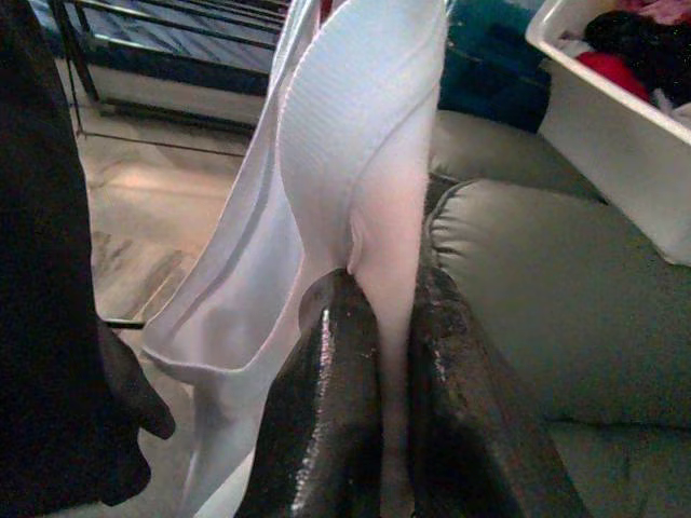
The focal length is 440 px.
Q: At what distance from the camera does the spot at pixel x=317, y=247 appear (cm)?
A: Approximately 8.4 centimeters.
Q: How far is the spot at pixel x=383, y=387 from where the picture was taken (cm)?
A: About 7.0 centimeters.
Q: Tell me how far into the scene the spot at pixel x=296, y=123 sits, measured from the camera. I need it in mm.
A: Estimated at 72 millimeters.
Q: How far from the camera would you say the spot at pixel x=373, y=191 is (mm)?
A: I'd estimate 69 millimeters.
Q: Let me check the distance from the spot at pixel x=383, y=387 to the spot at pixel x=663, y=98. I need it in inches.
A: Looks like 21.1 inches.
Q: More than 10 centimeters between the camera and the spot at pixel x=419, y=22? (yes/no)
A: No.
